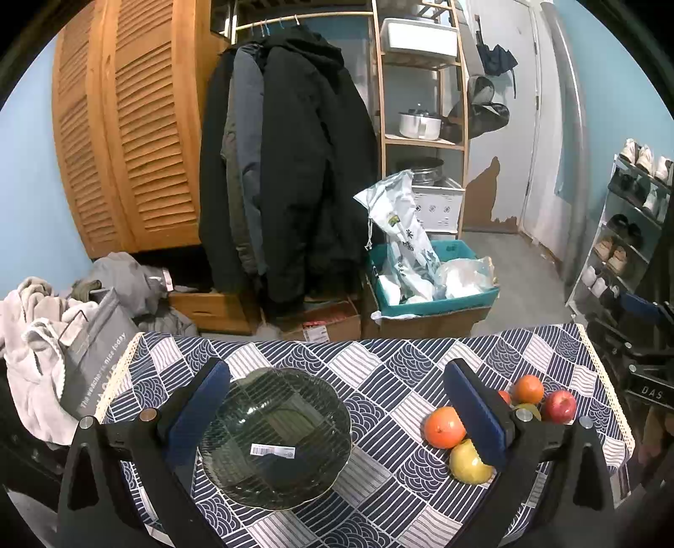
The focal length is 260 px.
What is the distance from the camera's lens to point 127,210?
0.649m

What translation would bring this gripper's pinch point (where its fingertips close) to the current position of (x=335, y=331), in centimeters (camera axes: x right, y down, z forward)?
(0.2, 12.0, 70.9)

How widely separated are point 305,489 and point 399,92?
123.6 centimetres

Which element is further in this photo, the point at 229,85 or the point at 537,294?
the point at 537,294

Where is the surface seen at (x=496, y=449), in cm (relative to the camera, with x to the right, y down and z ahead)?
(5.2, 5.3, 5.8)

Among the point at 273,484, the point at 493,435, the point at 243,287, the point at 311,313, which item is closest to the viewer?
the point at 493,435

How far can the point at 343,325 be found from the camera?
2.760 feet

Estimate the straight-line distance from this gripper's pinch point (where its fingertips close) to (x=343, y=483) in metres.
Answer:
0.286

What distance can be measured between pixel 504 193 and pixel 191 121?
190.3 centimetres

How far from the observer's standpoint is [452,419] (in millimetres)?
307

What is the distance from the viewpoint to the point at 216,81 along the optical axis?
463 mm

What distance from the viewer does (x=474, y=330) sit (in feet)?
3.224

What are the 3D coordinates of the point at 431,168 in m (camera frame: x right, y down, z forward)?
(0.350, -0.418, 0.825)

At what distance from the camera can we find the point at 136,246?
0.737 m

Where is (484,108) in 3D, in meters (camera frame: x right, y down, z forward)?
(0.507, -0.598, 0.616)

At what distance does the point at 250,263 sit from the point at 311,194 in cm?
25.3

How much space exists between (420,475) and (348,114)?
0.871 meters

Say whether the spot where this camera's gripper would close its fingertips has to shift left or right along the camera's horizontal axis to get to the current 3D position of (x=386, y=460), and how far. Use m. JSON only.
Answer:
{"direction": "right", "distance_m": 0.074}

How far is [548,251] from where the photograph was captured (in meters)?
1.384

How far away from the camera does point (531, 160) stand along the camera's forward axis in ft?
4.290

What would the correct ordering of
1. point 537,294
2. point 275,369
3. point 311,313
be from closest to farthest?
point 275,369, point 311,313, point 537,294

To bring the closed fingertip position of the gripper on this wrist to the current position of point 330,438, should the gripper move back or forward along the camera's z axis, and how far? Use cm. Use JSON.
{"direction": "forward", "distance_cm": 22.0}

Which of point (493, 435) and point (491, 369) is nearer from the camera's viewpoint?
point (493, 435)

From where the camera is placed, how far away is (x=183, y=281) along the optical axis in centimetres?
93.7

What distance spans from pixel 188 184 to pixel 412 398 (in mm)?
767

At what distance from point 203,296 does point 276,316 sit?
0.950 feet

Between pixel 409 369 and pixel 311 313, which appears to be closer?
pixel 409 369
